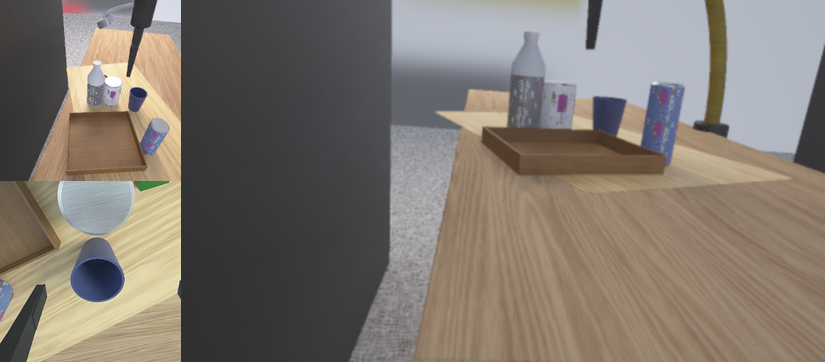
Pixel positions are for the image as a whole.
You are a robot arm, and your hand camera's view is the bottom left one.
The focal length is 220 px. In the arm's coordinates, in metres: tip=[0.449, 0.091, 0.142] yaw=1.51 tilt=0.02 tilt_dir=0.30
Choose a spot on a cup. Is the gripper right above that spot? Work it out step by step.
Cup: pixel (97, 272)
Spot straight below the gripper: (104, 219)
Offset right in the image ≈ -0.012 m
Offset up in the image ≈ -0.076 m
Image right, in the arm's axes = (cos(yaw), sin(yaw)) = (cos(1.51), sin(1.51)) = (0.061, 0.998)
Image up, in the arm's axes = (-sin(yaw), cos(yaw)) = (-0.998, 0.061)
Move = offset right × image right + offset up × image up = -0.012 × (0.061, 0.998) + (-0.076) × (-0.998, 0.061) = (0.075, -0.017) m
New position = tip + move = (0.449, 0.091) + (0.075, -0.017) = (0.524, 0.074) m
Length of the move = √(0.075² + (-0.017)²) = 0.077 m
Lined up (within 0.02 m)? 0.077 ≥ 0.02, so no
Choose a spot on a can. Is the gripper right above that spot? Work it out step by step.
Can: pixel (96, 204)
Spot straight below the gripper: (104, 219)
Offset right in the image ≈ -0.011 m
Offset up in the image ≈ 0.049 m
Image right, in the arm's axes = (cos(yaw), sin(yaw)) = (cos(1.51), sin(1.51)) = (0.061, 0.998)
Image up, in the arm's axes = (-sin(yaw), cos(yaw)) = (-0.998, 0.061)
Move = offset right × image right + offset up × image up = -0.011 × (0.061, 0.998) + 0.049 × (-0.998, 0.061) = (-0.050, -0.008) m
New position = tip + move = (0.449, 0.091) + (-0.050, -0.008) = (0.399, 0.083) m
Length of the move = √((-0.050)² + (-0.008)²) = 0.051 m
Lined up (within 0.02 m)? 0.051 ≥ 0.02, so no
